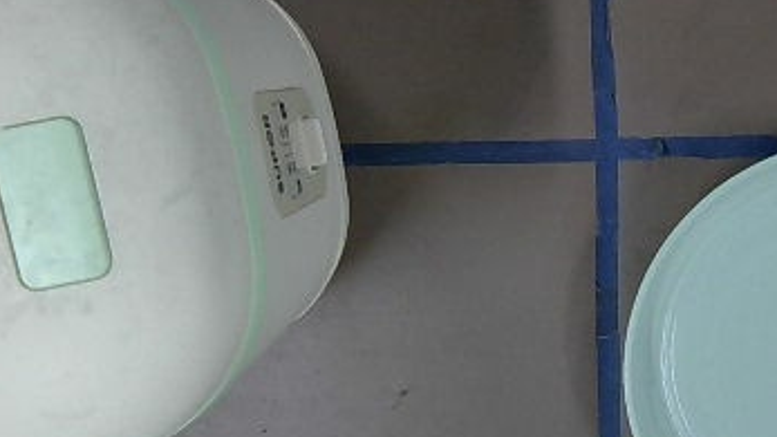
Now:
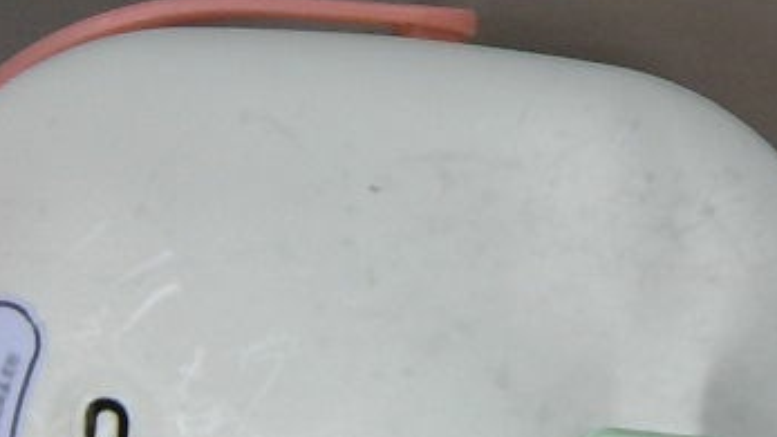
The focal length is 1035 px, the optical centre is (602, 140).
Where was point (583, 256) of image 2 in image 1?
out of view
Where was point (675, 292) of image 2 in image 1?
[14, 34]
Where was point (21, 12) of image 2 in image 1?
out of view
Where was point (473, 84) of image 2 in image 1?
out of view
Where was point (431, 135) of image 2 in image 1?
out of view
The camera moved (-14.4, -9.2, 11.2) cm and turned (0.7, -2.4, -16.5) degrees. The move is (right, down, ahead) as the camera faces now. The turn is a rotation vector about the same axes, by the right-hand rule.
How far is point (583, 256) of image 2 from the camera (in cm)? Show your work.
Same point in image 1: out of view, so can't triangulate
Estimated depth ≈ 17.1 cm
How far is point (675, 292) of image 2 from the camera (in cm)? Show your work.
Same point in image 1: (14, 34)
Lens distortion: small
Without the rotation = (14, 34) rotated by (-0.7, 2.4, 16.5) degrees = (121, -104)
Disparity in x = 121 − 675 = -554 px
Pixels from centre = 121 − 602 = -481 px
Depth = (focal length × move right − pixels from centre × move ahead) ÷ disparity = (1035 × (-14.4) − (-481) × 11.2) ÷ (-554) = (-14904 − (-5387.2)) ÷ (-554) = -9516.8 ÷ (-554) = 17.2 cm
